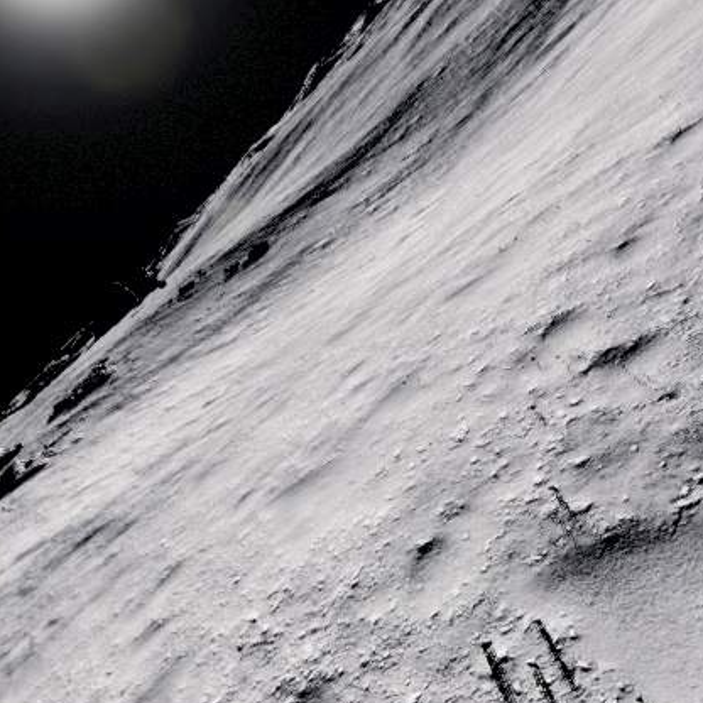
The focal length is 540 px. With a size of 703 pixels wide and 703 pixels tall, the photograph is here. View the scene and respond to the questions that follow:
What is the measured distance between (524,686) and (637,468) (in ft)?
5.17

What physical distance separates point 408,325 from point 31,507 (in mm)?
18252

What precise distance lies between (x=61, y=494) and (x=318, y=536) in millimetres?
17051

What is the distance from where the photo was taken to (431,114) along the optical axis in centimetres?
3754

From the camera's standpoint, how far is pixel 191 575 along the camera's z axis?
700cm

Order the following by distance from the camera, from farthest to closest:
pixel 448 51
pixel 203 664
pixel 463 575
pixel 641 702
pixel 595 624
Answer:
pixel 448 51 → pixel 203 664 → pixel 463 575 → pixel 595 624 → pixel 641 702

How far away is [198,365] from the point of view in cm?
2469

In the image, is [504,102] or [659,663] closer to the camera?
[659,663]

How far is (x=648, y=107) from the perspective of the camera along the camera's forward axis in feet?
33.4

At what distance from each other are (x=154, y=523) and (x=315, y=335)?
21.7 ft

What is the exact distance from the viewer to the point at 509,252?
29.4ft

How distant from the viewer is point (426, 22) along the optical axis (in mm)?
70680

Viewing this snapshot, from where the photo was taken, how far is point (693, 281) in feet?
17.1

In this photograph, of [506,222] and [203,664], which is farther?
[506,222]

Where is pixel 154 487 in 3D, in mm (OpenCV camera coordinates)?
(-4548, 3069, 12267)

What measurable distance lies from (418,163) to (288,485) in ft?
91.4

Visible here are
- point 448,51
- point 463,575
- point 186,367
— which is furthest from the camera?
point 448,51

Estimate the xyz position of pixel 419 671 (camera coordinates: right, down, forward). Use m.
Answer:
(0.39, 1.98, 3.72)

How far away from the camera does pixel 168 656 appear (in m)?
5.76

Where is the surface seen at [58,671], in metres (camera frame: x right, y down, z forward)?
(-4.02, 4.32, 7.39)

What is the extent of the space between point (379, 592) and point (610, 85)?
1451 centimetres

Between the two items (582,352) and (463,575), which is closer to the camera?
(463,575)

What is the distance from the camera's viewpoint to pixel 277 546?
6.09 metres
